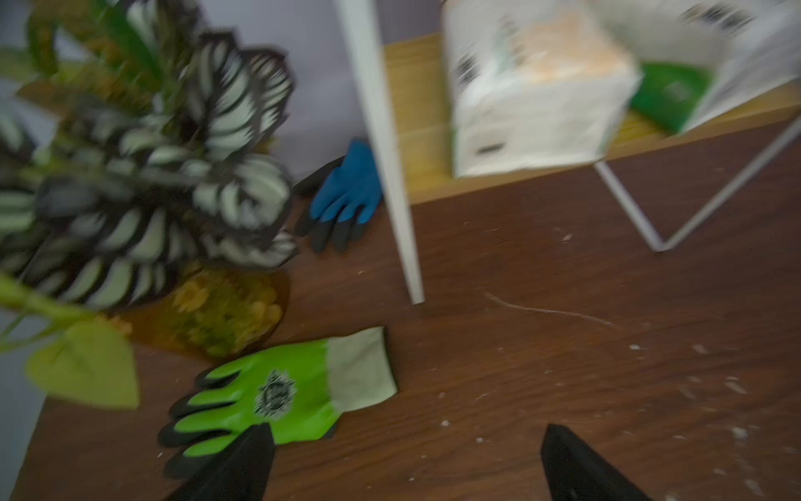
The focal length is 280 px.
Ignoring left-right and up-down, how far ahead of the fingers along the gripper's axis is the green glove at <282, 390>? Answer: about 136 millimetres
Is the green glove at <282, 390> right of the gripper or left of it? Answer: left
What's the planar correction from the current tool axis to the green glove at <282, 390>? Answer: left 117 millimetres, down 141 millimetres
